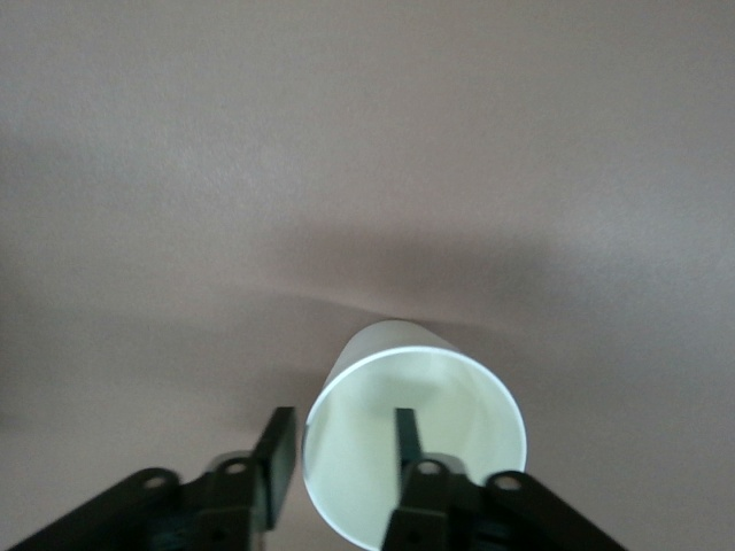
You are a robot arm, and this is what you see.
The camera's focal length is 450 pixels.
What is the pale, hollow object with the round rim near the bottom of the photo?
It looks like a plain white cup.
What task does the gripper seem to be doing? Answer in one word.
Grasping
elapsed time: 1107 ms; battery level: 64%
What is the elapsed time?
1107 ms
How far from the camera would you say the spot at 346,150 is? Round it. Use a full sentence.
The spot at 346,150 has a depth from the camera of 0.22 metres.
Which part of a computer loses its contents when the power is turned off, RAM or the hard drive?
RAM
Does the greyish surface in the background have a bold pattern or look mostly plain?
It looks mostly plain, with only a faint fine grain and some soft shadows.
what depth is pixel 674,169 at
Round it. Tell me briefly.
The camera sees pixel 674,169 at a depth of 0.22 metres.
